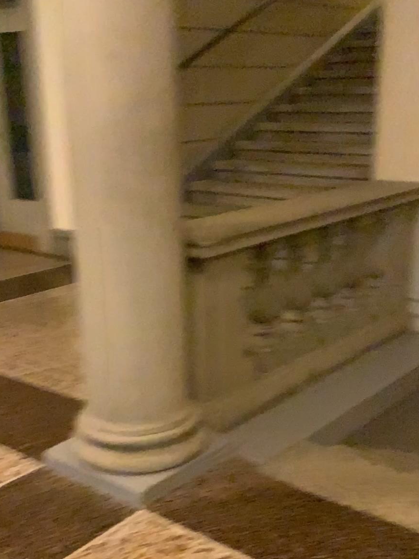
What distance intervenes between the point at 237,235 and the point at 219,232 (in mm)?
118

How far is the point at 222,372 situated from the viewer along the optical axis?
322 cm

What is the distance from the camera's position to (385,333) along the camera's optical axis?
4.30 meters

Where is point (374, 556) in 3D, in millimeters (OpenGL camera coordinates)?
(523, -879, -2379)

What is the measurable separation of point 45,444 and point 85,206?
1.11 m

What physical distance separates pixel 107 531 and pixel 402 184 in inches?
105

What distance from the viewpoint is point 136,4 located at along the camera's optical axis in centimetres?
249

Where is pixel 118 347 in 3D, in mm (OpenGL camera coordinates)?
(-330, -246, -2777)

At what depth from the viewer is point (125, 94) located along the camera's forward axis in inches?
101

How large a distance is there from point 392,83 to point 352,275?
1.28 meters

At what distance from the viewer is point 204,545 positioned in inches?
97.2

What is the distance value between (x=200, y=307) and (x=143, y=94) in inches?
35.2

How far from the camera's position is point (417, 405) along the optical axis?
4260 mm

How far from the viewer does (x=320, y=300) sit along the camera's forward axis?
384cm

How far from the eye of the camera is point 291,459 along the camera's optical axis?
3.02 metres

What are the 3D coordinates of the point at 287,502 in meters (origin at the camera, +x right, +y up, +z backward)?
(0.28, -0.80, -2.71)

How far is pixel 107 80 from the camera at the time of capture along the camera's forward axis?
255 centimetres
